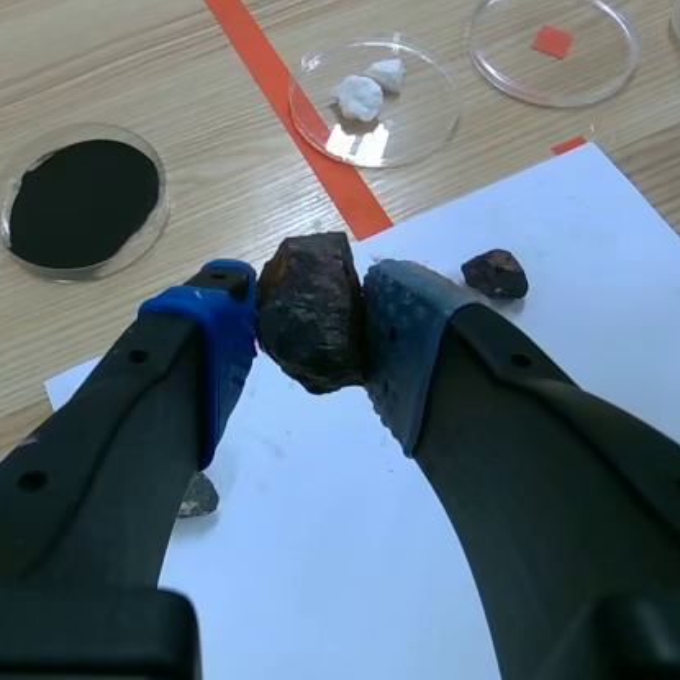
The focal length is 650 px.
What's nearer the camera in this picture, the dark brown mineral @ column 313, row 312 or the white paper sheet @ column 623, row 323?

the dark brown mineral

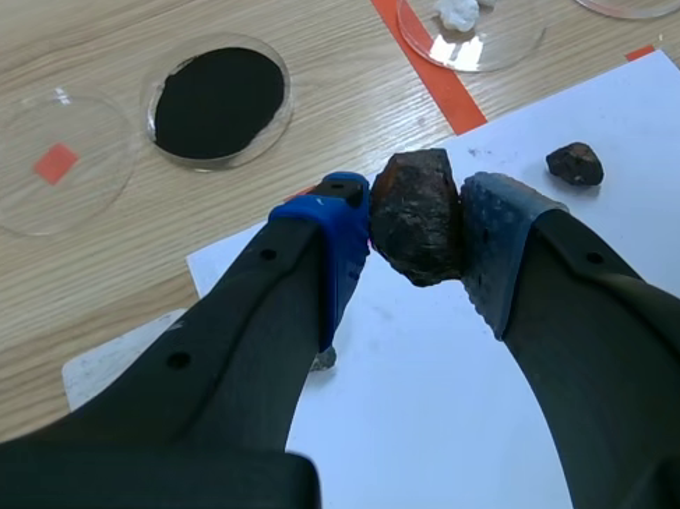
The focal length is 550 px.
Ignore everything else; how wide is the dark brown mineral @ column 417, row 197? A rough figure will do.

23 mm

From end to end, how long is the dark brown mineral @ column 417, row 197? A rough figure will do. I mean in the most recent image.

34 mm

